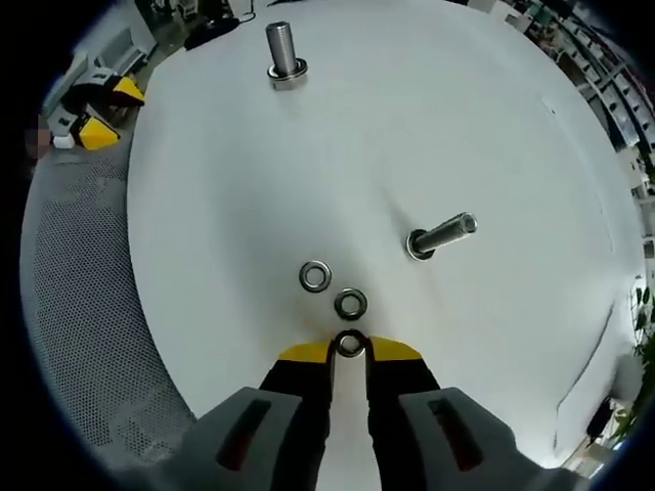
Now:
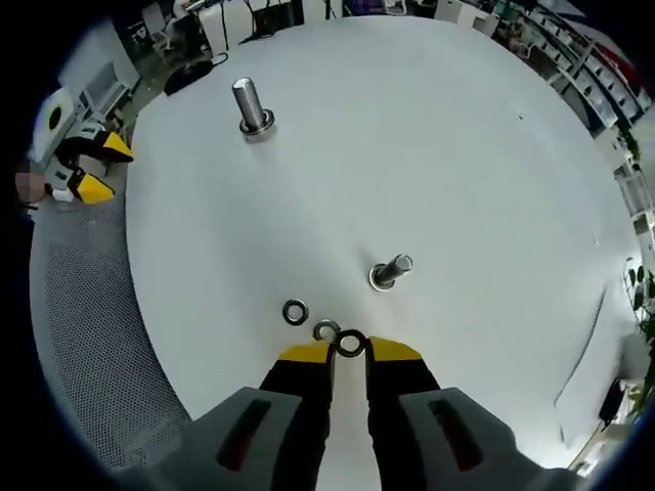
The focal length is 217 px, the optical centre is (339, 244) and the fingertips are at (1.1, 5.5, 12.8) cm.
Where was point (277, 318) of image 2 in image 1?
[292, 283]
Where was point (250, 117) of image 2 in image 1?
[281, 61]
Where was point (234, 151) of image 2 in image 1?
[259, 97]
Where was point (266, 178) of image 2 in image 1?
[293, 125]
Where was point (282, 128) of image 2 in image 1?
[314, 80]
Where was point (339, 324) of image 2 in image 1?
[365, 295]
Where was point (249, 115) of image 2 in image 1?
[280, 59]
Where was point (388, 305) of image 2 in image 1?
[421, 279]
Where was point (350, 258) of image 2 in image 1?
[382, 222]
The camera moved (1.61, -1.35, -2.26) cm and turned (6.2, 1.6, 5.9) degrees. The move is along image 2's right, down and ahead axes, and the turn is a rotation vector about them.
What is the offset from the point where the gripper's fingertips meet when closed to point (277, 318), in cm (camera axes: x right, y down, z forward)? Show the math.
Same point in image 1: (292, 283)
Lens distortion: too large to triangulate
Estimated depth: about 15.0 cm
Right of the camera: about -4.6 cm
Down from the camera: about 5.5 cm
Offset = (right, down, depth) - fingertips = (-4.6, 5.5, 15.0) - (1.1, 5.5, 12.8) = (-5.7, 0.0, 2.2) cm
Between the fingers? no
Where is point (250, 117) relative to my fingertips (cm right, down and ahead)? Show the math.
Same point in image 1: (281, 61)
Lens distortion: too large to triangulate
Estimated depth: about 16.4 cm
Right of the camera: about -8.3 cm
Down from the camera: about -11.9 cm
Offset = (right, down, depth) - fingertips = (-8.3, -11.9, 16.4) - (1.1, 5.5, 12.8) = (-9.4, -17.4, 3.6) cm
Between the fingers? no
